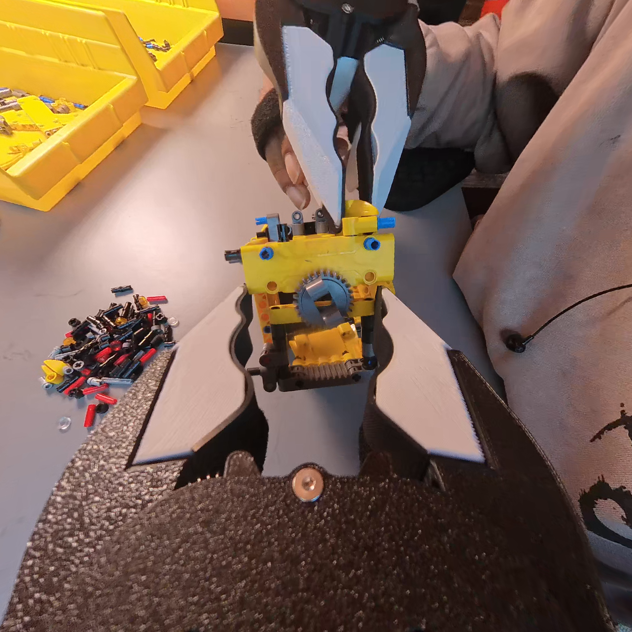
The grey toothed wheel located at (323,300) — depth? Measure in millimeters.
133

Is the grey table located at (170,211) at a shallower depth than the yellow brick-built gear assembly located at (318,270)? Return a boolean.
false

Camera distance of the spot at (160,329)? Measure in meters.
0.236

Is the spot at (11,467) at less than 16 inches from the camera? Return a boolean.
true

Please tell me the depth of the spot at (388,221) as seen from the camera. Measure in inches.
4.9

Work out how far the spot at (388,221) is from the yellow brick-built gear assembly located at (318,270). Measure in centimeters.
4.0

